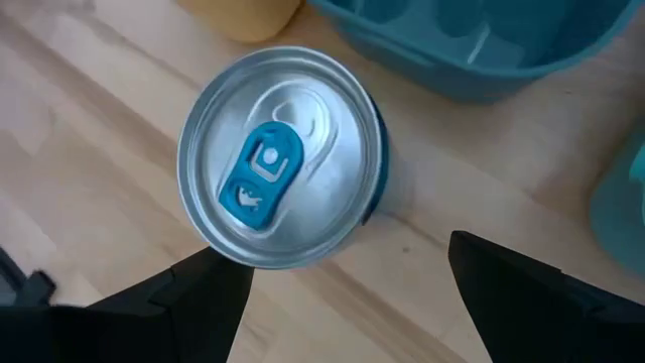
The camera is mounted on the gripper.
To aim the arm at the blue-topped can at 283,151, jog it 2 cm to the left and 4 cm up.
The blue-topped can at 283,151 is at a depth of 8 cm.
